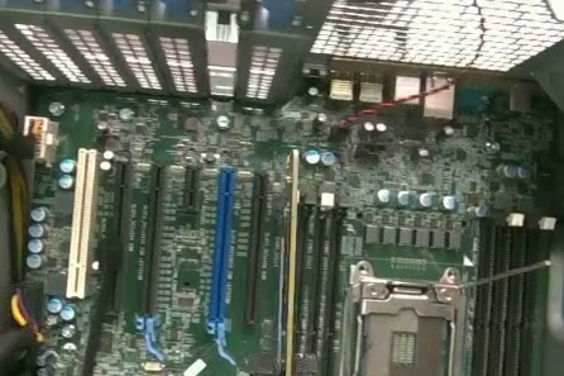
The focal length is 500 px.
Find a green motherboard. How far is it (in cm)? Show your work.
Location: (173, 294)
Opposite edges: (28, 273), (478, 270)
Span in pixels = sqrt((478 - 28)**2 + (273 - 270)**2) = 450 px
Physical span ~ 27.7 cm
Depth = focal length * physical span / span in pixels = 500 * 27.7 / 450 = 30.8 cm
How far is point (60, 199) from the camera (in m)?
0.295
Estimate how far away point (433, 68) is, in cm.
27.9
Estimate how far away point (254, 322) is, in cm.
29.8
